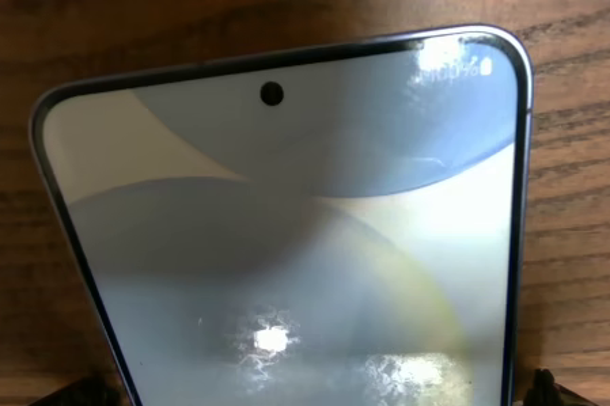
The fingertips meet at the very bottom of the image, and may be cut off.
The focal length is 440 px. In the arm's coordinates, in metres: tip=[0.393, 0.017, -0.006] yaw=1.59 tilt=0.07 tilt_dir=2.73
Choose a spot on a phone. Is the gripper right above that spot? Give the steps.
Phone: at (287, 185)
Going straight down, the gripper lands at: (318, 401)
Gap right in the image ≈ -0.006 m
Gap up in the image ≈ 0.050 m
Image right, in the arm's axes = (cos(yaw), sin(yaw)) = (cos(1.59), sin(1.59)) = (-0.019, 1.000)
Image up, in the arm's axes = (-sin(yaw), cos(yaw)) = (-1.000, -0.019)
Move = gap right · image right + gap up · image up = -0.006 · (-0.019, 1.000) + 0.050 · (-1.000, -0.019) = (-0.050, -0.007) m
Goal = tip + move = (0.393, 0.017) + (-0.050, -0.007) = (0.343, 0.010) m
Distance to move = √((-0.050)² + (-0.007)²) = 0.050 m
Lined up (within 0.02 m)? 0.050 ≥ 0.02, so no
